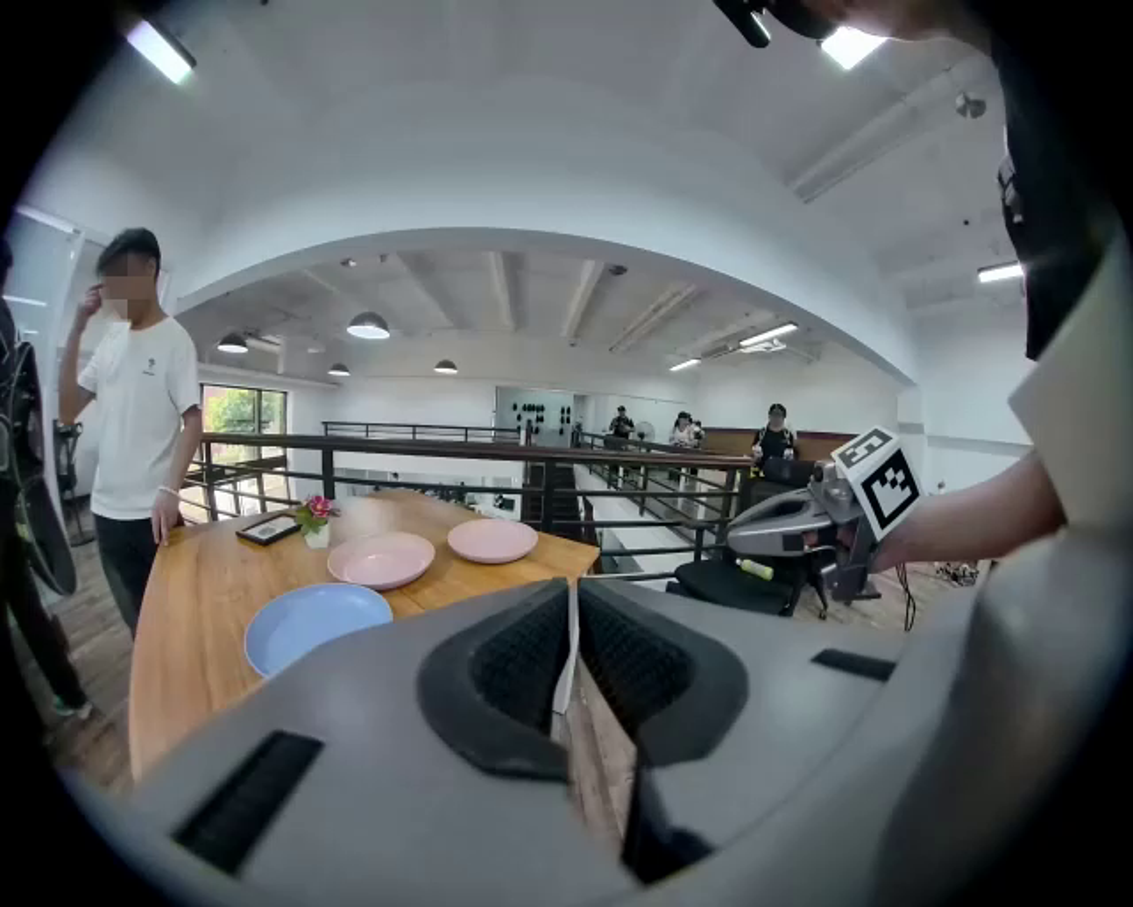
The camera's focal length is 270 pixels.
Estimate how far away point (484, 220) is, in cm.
108.5
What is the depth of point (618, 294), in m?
4.114
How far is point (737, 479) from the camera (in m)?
1.578
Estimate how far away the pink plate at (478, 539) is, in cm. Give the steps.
Actual size ~ 23.8 cm
Edge pixels: (448, 541), (537, 541)
Size in pixels = 537 - 448 = 89 px
Distance from the camera = focal length * actual size / size in pixels = 270 * 23.8 / 89 = 72.2 cm
